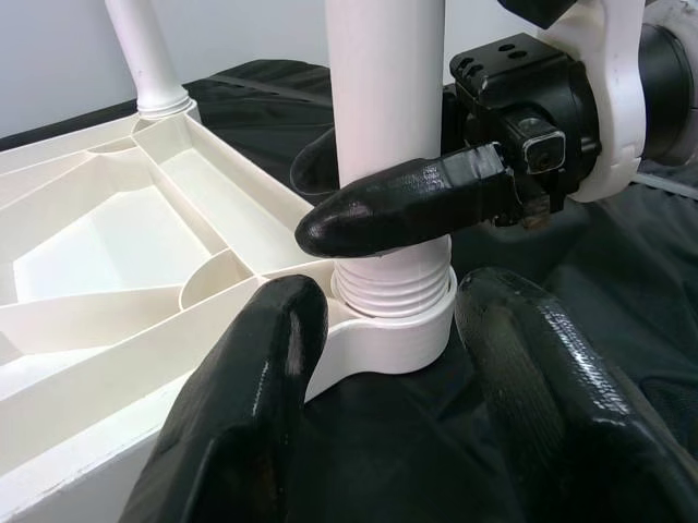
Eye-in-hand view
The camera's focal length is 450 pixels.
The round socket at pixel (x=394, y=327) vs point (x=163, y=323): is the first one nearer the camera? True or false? false
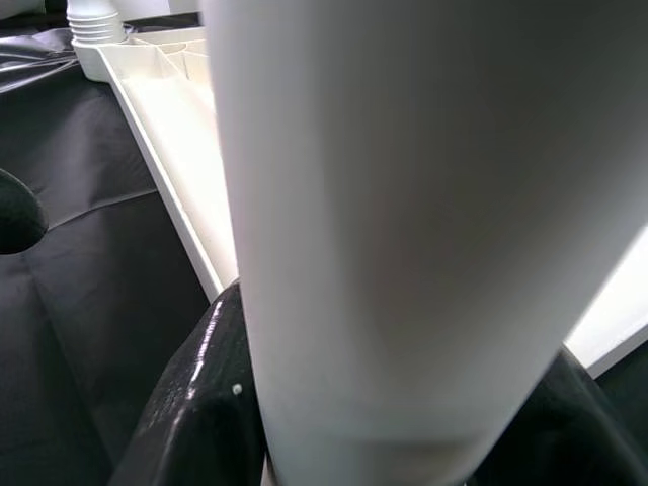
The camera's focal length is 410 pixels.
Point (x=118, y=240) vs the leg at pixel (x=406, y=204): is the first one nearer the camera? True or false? false
